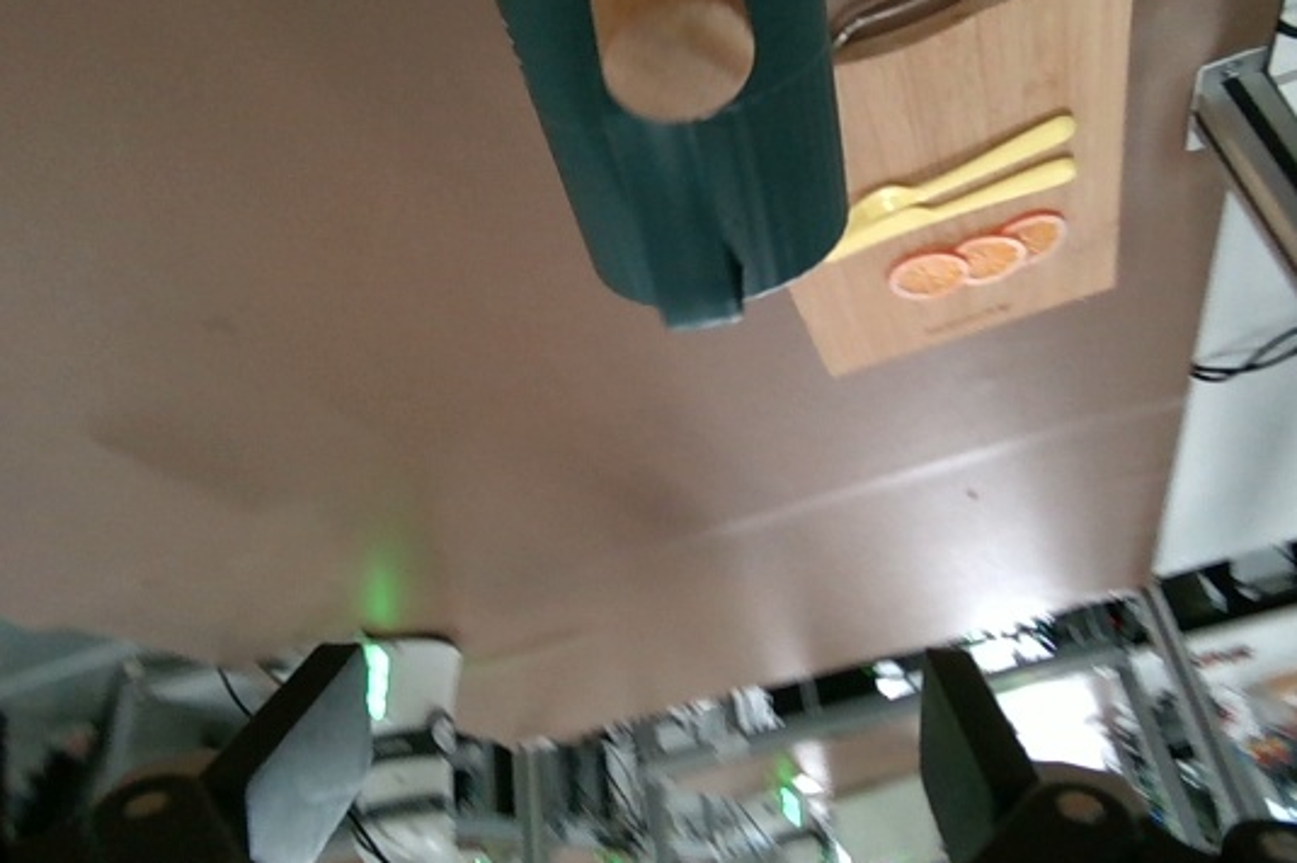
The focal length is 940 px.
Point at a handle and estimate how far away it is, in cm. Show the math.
Pixel: (1053, 132)
Opposite edges: (916, 200), (1075, 121)
Size in the image = √((1075 - 916)² + (200 - 121)²) = 178 px
Actual size ≈ 10.5 cm
Depth = focal length × actual size / size in the image = 940 × 10.5 / 178 = 55.4 cm
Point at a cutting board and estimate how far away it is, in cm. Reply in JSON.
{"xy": [941, 88], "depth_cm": 53.6}
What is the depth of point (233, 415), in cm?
71.5
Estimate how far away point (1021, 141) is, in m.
0.578
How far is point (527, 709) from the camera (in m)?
1.564
